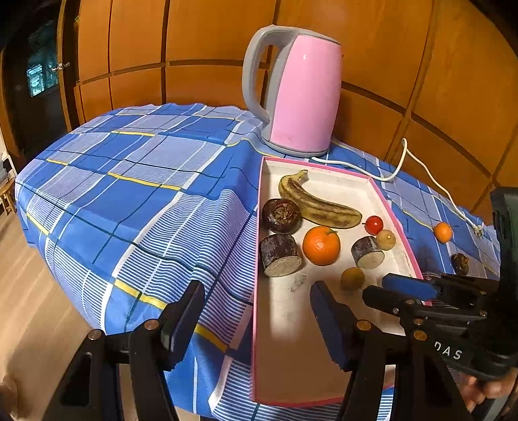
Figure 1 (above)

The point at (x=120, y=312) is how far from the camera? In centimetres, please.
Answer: Approximately 13.9 centimetres.
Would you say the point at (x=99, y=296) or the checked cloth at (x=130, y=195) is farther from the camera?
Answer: The checked cloth at (x=130, y=195), I'd say.
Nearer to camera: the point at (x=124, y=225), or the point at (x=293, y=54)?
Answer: Should be the point at (x=124, y=225).
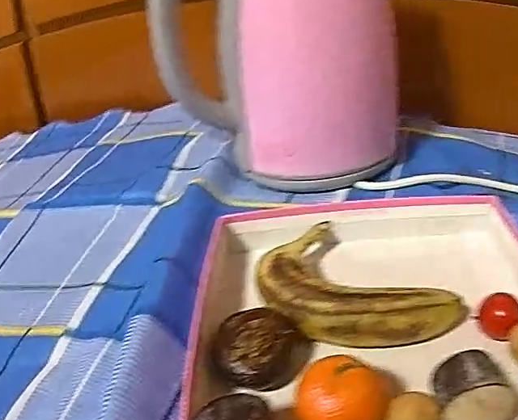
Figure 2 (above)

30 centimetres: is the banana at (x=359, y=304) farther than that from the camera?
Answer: No.
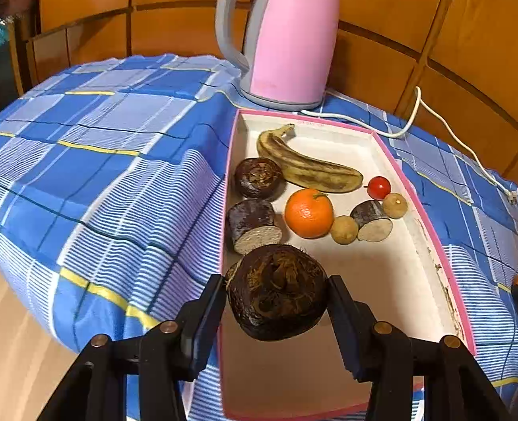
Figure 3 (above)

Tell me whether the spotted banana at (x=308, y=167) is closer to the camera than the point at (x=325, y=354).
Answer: No.
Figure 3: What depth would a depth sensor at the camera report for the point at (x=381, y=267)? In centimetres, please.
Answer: 18.6 centimetres.
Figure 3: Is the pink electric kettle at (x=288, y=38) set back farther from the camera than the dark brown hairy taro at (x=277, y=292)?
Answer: Yes.
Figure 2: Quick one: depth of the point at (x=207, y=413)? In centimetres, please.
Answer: It's 18.8 centimetres away.
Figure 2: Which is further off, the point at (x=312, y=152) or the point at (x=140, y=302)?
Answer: My answer is the point at (x=312, y=152).
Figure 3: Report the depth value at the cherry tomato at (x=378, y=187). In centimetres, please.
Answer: Estimated at 23.0 centimetres.
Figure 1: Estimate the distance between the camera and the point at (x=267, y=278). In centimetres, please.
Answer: It's 18.4 centimetres away.
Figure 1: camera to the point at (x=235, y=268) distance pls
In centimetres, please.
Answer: About 18.6 centimetres.
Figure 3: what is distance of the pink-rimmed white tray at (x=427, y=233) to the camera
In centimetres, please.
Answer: That's 19.0 centimetres.
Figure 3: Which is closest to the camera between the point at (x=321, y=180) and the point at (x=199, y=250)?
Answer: The closer one is the point at (x=199, y=250).
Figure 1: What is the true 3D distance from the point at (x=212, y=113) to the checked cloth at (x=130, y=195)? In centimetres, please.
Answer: roughly 37.5 centimetres
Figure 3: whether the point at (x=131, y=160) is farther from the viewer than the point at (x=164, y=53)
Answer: No.
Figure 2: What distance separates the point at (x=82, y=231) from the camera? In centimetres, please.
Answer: The point at (x=82, y=231) sits about 41.6 centimetres away.
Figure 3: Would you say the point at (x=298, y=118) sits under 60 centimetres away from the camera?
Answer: Yes.
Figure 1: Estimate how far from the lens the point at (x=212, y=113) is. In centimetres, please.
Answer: The camera is 52.6 centimetres from the point at (x=212, y=113).
